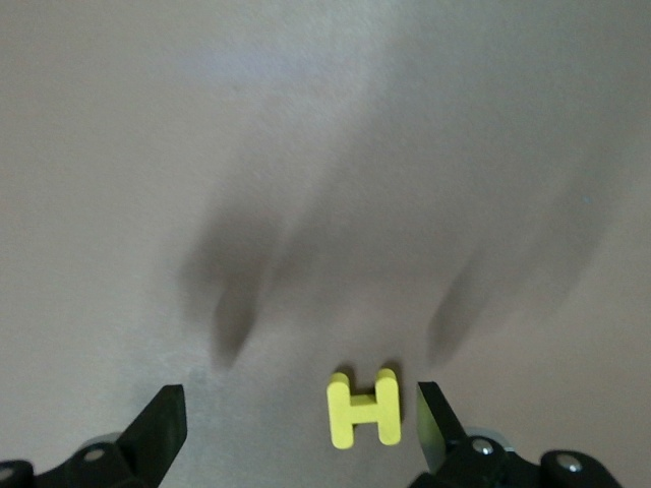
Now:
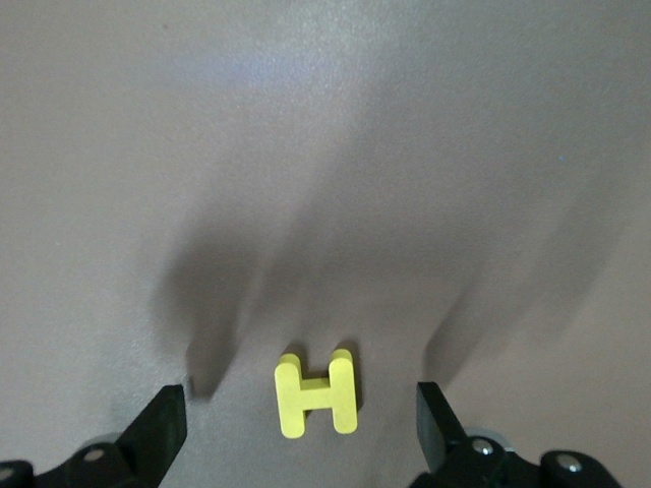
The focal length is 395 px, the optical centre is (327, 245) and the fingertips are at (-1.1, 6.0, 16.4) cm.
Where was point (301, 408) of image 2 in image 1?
[350, 422]
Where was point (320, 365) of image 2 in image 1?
[366, 382]
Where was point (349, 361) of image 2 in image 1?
[394, 380]
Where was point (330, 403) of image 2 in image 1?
[376, 417]
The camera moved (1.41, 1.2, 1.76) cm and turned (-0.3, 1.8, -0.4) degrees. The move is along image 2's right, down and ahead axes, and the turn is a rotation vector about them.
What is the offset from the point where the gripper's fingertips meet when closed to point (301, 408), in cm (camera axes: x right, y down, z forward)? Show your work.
Same point in image 1: (350, 422)
Lens distortion: small
With the camera's turn undone = (350, 422) rotated by (0.3, -1.8, 0.4) degrees = (336, 419)
Shift in x = 336 − 301 = 35 px
Pixels from centre = 336 − 327 = 9 px
Depth = (focal length × move right − pixels from centre × move ahead) ÷ shift = (395 × 1.41 − 9 × 1.76) ÷ 35 = (556.95 − 15.84) ÷ 35 = 541.11 ÷ 35 = 15.5 cm
Right of the camera = (x − centre x) × depth ÷ focal length = (301 − 327) × 15.5 ÷ 395 = -1.0 cm
Down from the camera = (y − centre y) × depth ÷ focal length = (408 − 245) × 15.5 ÷ 395 = 6.4 cm
Offset = (right, down, depth) − fingertips = (-1.0, 6.4, 15.5) − (-1.1, 6.0, 16.4) = (0.1, 0.4, -0.9) cm
Would closing now pinch that exact spot? yes
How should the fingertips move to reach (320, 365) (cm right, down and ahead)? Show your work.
Same point in image 1: (366, 382)
Lens distortion: small
With the camera's turn undone = (366, 382) rotated by (0.3, -1.8, 0.4) degrees = (353, 380)
Shift in x = 353 − 320 = 33 px
Pixels from centre = 353 − 327 = 26 px
Depth = (focal length × move right − pixels from centre × move ahead) ÷ shift = (395 × 1.41 − 26 × 1.76) ÷ 33 = (556.95 − 45.76) ÷ 33 = 511.19 ÷ 33 = 15.5 cm
Right of the camera = (x − centre x) × depth ÷ focal length = (320 − 327) × 15.5 ÷ 395 = -0.3 cm
Down from the camera = (y − centre y) × depth ÷ focal length = (365 − 245) × 15.5 ÷ 395 = 4.7 cm
Offset = (right, down, depth) − fingertips = (-0.3, 4.7, 15.5) − (-1.1, 6.0, 16.4) = (0.8, -1.3, -0.9) cm
Would closing now pinch that exact spot? maybe
